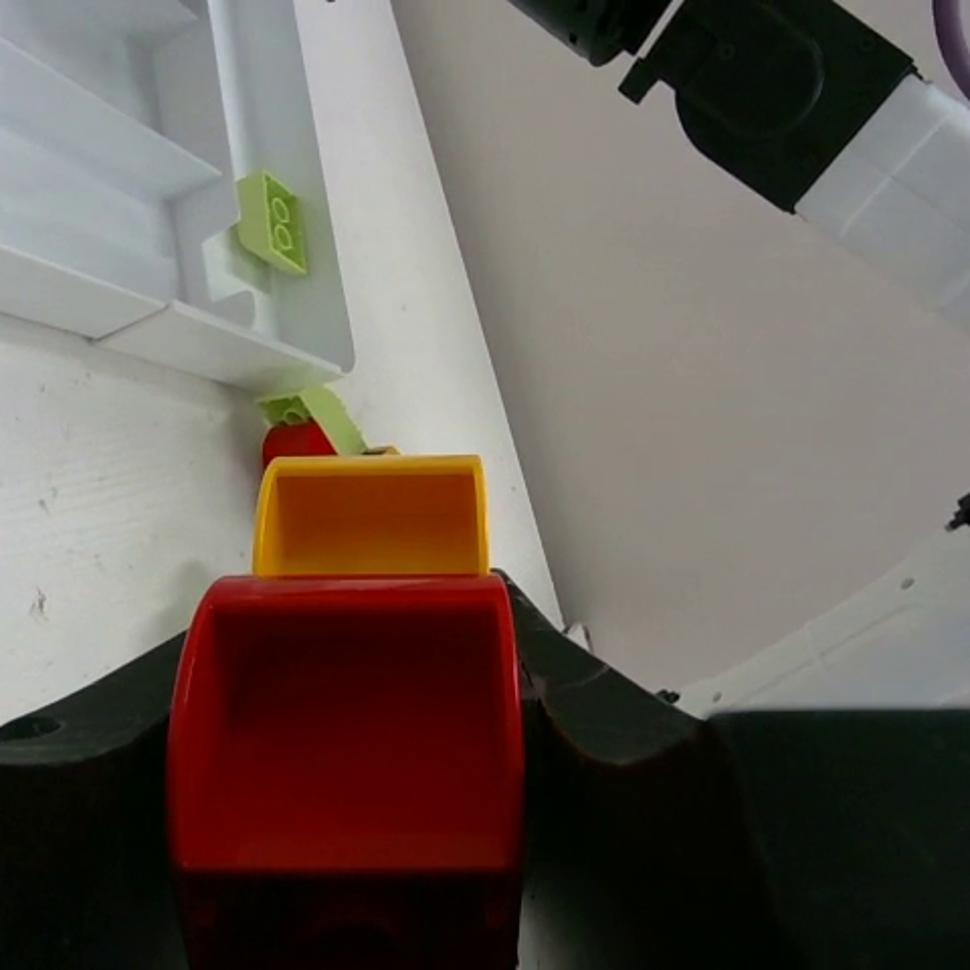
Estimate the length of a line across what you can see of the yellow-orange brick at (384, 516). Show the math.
Actual span ~ 3.4 cm
Endpoints: (257, 516), (488, 516)
Span in pixels = 488 - 257 = 231 px
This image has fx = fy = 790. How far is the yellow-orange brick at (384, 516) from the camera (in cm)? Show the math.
Depth = focal length * actual span / span in pixels = 790 * 3.4 / 231 = 11.6 cm
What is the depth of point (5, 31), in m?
0.298
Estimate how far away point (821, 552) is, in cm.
71.1
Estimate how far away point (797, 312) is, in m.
0.692
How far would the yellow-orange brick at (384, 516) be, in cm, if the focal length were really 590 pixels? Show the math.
Depth = focal length * actual span / span in pixels = 590 * 3.4 / 231 = 8.7 cm
